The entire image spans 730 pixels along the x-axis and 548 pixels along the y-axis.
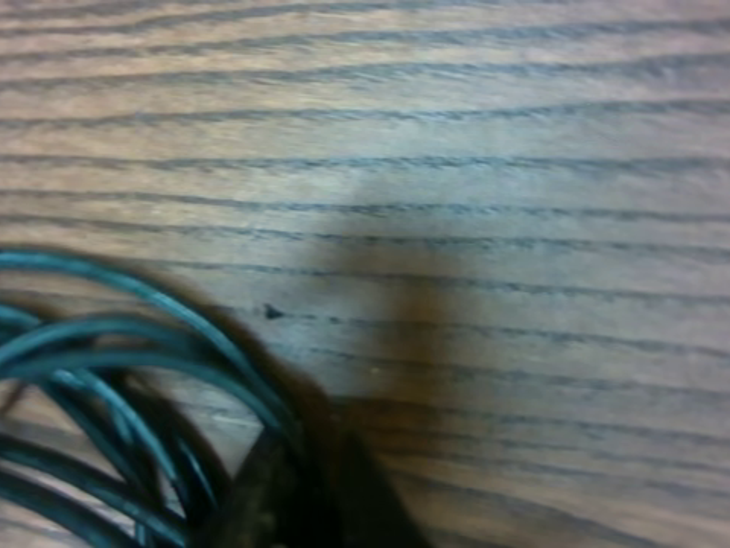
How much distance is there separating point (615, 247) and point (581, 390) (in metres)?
0.029

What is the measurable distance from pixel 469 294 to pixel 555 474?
38 millimetres

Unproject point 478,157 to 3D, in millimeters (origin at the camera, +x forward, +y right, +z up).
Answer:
(102, 23, 24)

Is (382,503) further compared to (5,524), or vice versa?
(5,524)

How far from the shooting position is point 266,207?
103mm

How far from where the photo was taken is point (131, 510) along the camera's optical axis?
0.098 meters

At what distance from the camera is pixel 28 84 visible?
10.7 centimetres

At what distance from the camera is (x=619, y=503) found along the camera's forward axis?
9.8 centimetres

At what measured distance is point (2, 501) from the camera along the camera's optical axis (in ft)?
0.339

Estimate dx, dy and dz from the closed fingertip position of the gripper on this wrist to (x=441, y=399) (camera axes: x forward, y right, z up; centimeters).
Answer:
(0.6, 2.3, 0.9)

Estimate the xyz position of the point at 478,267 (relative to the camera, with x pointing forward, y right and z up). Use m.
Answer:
(0.101, 0.022, 0.001)

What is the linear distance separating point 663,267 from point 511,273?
0.029m

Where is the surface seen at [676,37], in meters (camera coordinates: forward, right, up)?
(0.101, 0.061, 0.046)

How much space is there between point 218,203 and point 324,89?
33 mm

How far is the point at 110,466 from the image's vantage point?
4.10 inches

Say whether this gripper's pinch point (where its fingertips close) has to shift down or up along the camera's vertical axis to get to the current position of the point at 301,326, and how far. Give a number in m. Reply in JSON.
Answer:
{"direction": "up", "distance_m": 0.023}

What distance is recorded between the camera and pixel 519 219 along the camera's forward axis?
10.1cm

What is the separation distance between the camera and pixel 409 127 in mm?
103

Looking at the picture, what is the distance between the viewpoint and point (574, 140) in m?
0.101

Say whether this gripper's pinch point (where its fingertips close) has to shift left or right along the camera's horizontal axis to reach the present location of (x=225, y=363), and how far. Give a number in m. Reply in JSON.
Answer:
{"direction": "left", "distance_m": 0.021}

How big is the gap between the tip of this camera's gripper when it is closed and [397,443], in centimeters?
1.5

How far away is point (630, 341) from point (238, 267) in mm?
79

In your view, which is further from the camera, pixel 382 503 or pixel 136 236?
pixel 136 236

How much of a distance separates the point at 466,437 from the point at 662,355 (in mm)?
41
